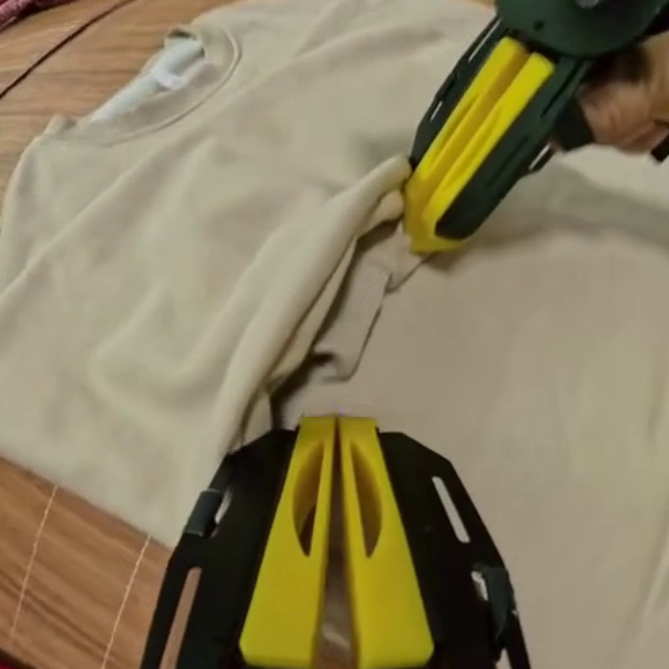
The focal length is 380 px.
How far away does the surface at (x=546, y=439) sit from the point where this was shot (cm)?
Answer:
About 17.7 cm
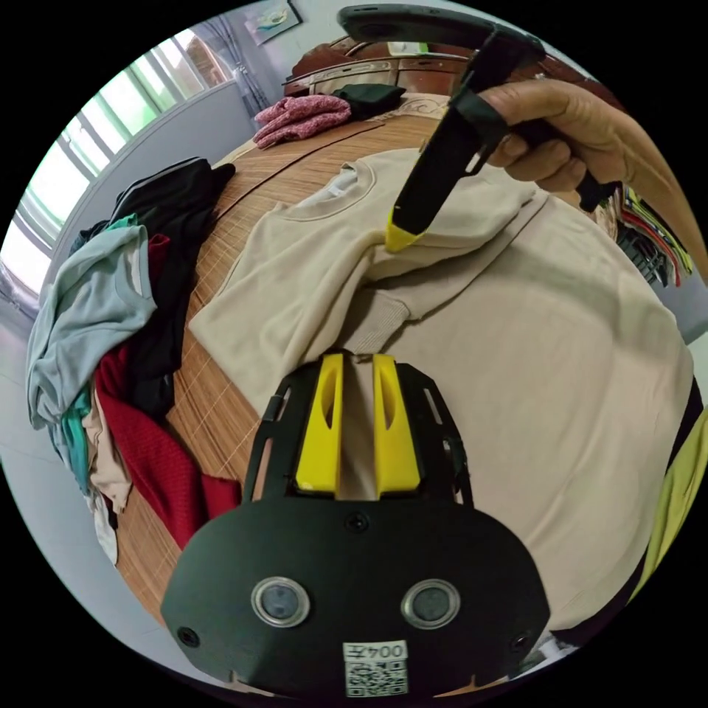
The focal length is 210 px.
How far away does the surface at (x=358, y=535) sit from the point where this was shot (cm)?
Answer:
About 4.2 cm
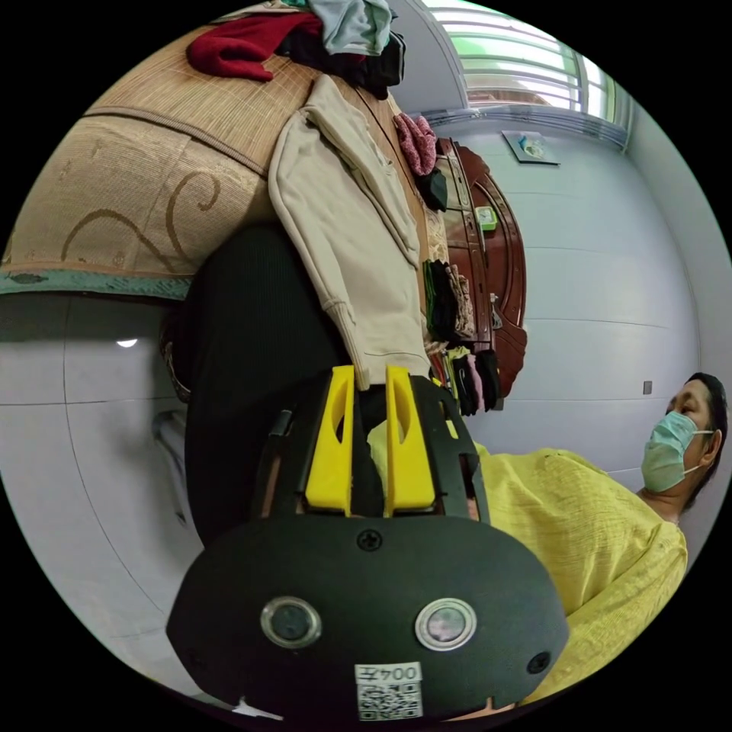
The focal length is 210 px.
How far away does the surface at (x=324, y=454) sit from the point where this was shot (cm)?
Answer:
About 7.4 cm
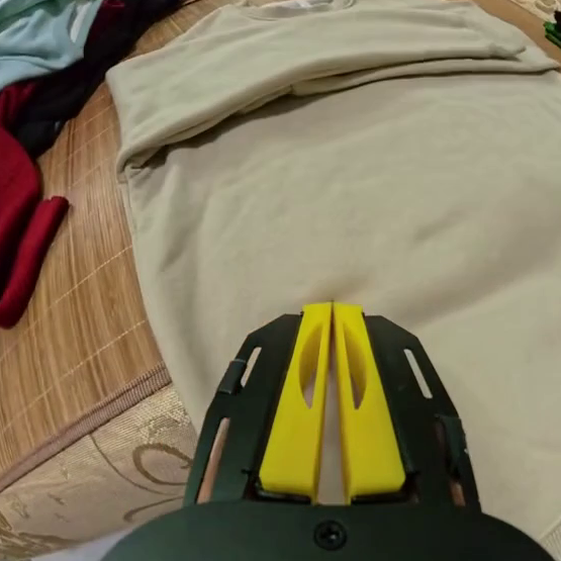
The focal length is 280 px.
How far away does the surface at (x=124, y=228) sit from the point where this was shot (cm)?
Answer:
About 22.3 cm
